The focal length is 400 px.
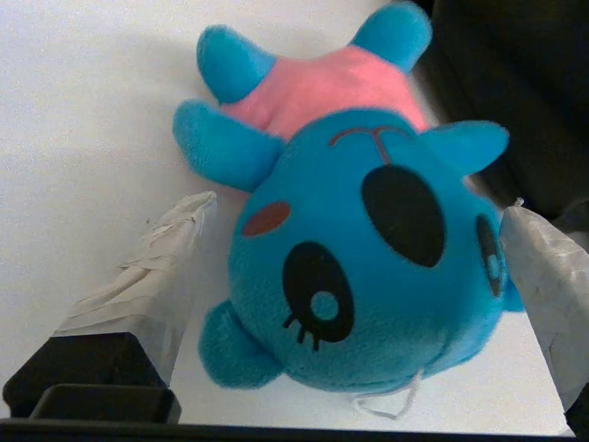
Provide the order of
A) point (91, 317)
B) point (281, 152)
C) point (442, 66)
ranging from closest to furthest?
point (91, 317), point (281, 152), point (442, 66)

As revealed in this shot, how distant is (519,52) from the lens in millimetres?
280

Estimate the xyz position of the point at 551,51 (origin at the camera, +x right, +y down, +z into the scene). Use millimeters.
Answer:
(181, -120, 268)

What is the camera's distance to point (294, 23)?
31.0 cm

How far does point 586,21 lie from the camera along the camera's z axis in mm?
250

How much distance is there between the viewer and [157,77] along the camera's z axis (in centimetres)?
23.2

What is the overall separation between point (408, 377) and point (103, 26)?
0.806ft

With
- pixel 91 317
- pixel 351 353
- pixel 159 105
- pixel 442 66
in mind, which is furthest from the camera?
pixel 442 66

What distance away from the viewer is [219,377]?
13.8 cm

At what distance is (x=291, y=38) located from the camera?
29.7 centimetres

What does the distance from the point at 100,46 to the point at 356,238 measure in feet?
0.624

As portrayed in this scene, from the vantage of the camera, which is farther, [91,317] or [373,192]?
[373,192]

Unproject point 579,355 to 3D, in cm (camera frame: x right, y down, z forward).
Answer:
(6.3, 3.0, 8.2)

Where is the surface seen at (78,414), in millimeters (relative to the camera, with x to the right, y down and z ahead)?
(-34, 31, 65)

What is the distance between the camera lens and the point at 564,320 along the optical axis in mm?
88

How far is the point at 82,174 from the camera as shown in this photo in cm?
18.6

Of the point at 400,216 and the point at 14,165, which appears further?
the point at 14,165

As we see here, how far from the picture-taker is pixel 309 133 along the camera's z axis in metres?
0.158

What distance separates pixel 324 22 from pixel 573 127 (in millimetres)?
204

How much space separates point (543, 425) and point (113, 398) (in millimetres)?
227

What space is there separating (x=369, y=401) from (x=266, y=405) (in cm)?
4.7

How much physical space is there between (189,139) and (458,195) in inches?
4.52

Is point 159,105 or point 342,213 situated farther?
point 159,105
